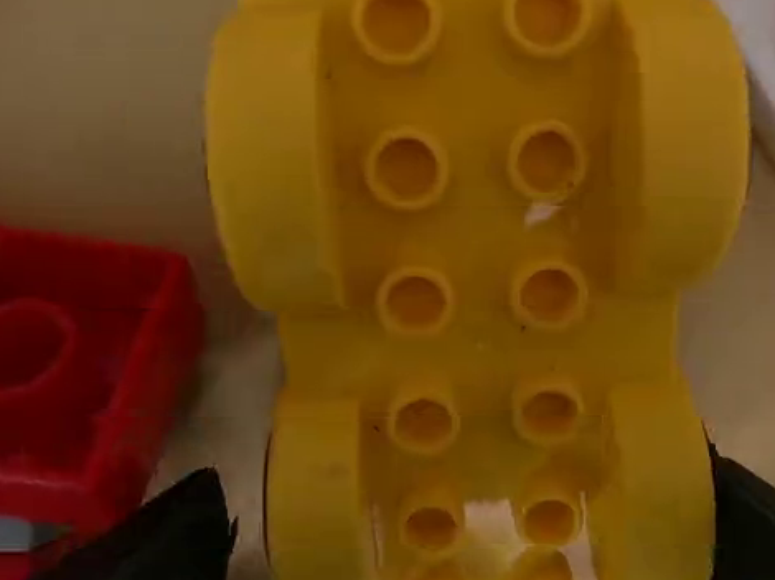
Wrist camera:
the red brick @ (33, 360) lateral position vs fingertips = Left: 55 millimetres
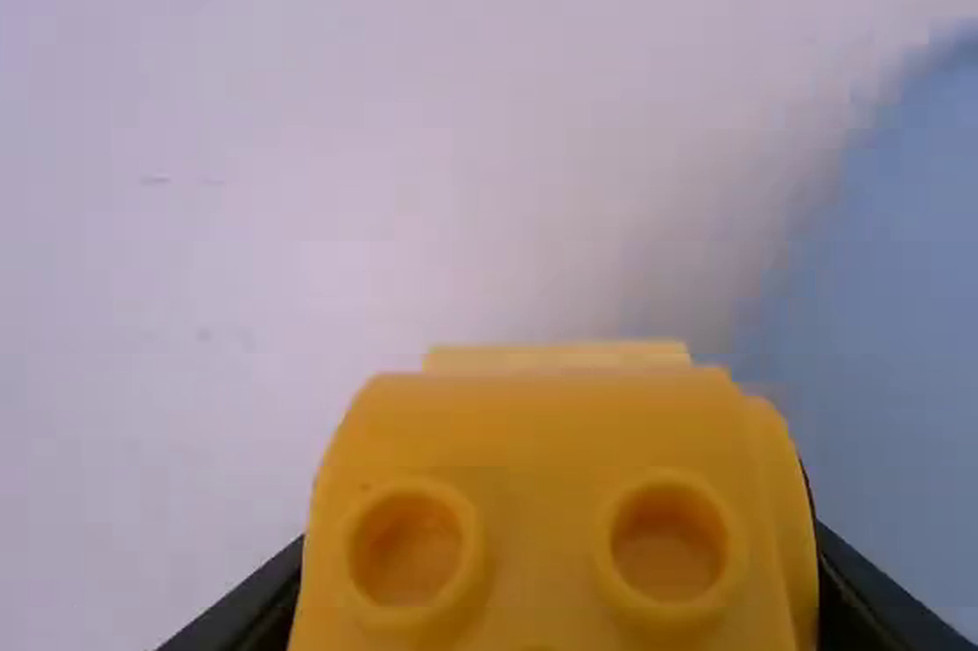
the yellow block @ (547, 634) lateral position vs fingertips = Left: 2 millimetres
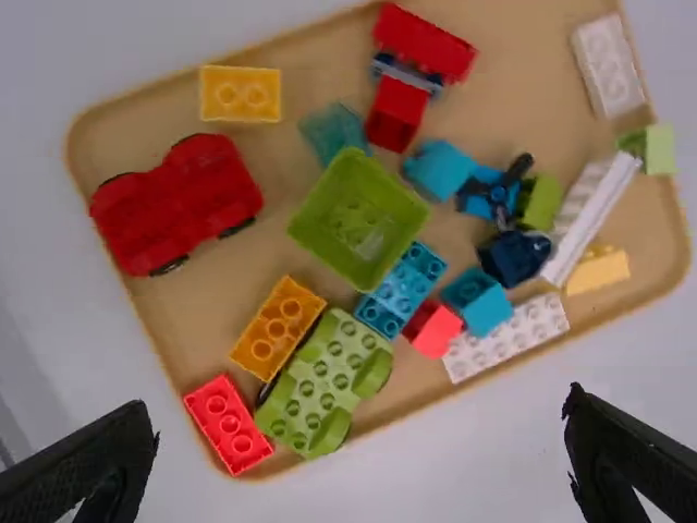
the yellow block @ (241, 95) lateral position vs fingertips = Left: 72 millimetres
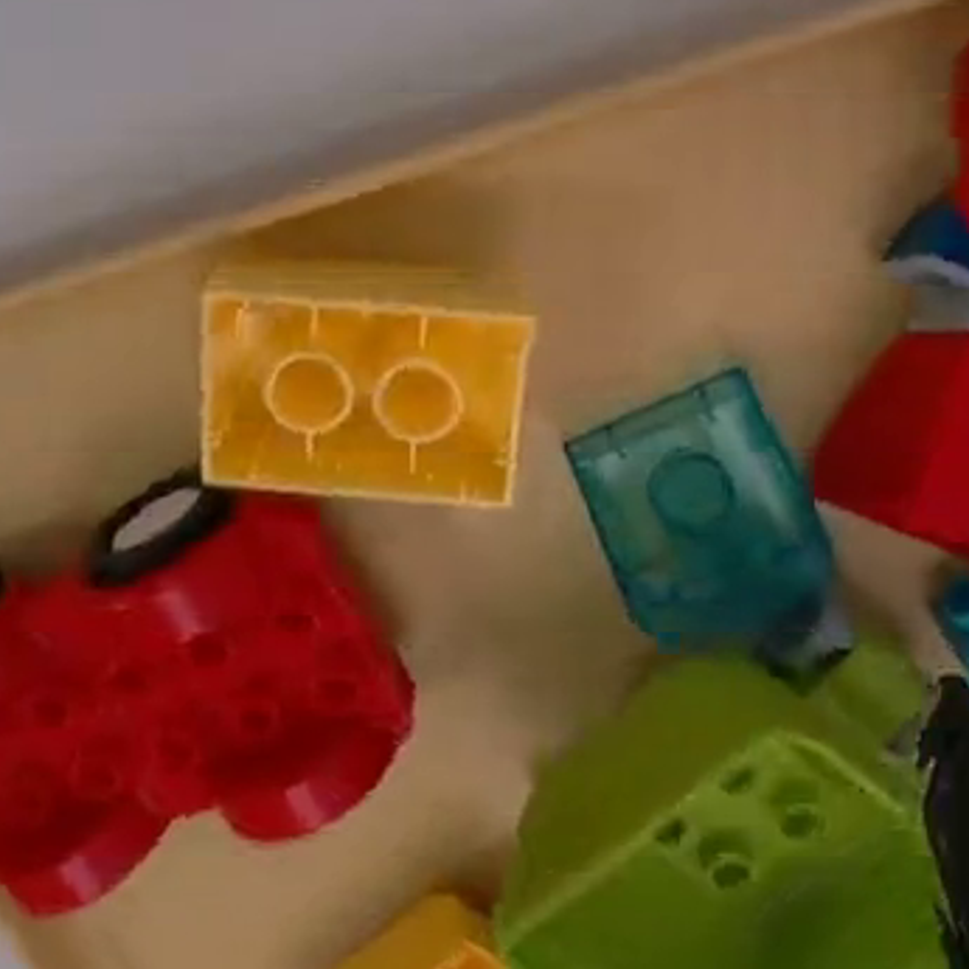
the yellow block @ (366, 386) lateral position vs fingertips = Left: 4 millimetres
